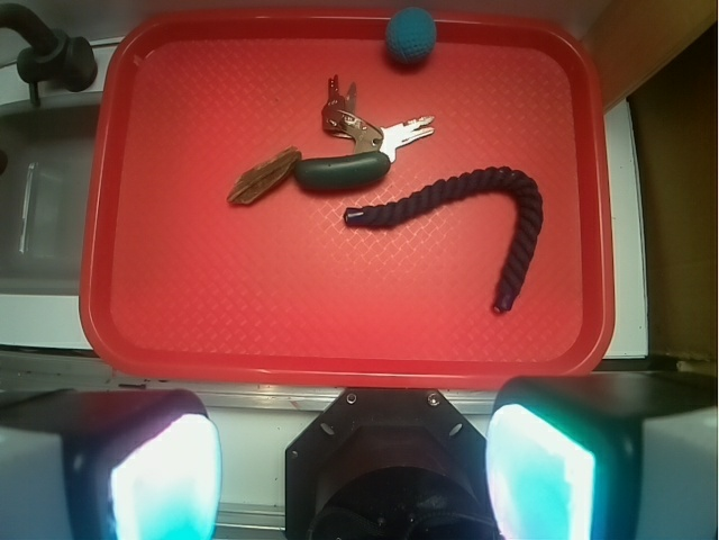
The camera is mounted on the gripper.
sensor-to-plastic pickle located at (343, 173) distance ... 28 centimeters.
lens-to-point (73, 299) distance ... 31 centimeters.
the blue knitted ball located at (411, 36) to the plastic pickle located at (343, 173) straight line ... 12 centimeters.
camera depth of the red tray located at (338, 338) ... 29 centimeters.
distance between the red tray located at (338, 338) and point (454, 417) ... 10 centimeters.
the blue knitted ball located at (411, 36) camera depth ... 28 centimeters.
